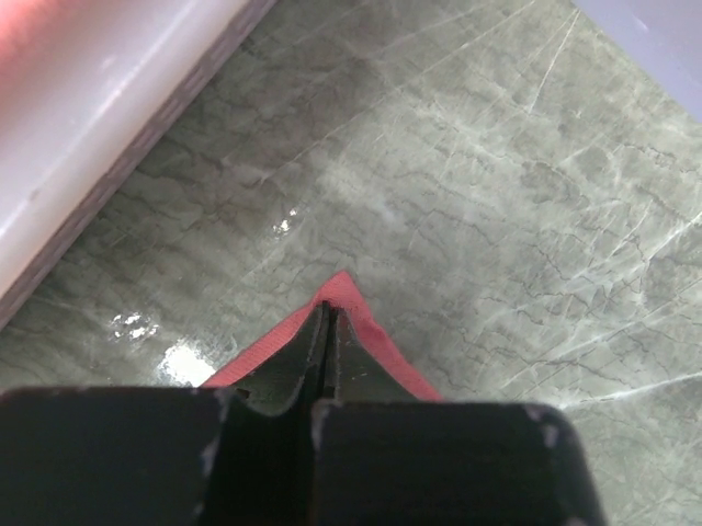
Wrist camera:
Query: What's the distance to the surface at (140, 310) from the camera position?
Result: 15.1 cm
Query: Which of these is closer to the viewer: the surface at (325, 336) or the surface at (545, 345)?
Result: The surface at (325, 336)
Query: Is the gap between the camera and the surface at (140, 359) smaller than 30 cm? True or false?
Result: True
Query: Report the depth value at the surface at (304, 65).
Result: 14.9 cm
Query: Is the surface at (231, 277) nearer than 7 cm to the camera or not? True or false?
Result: False
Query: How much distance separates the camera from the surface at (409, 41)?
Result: 15.0 cm
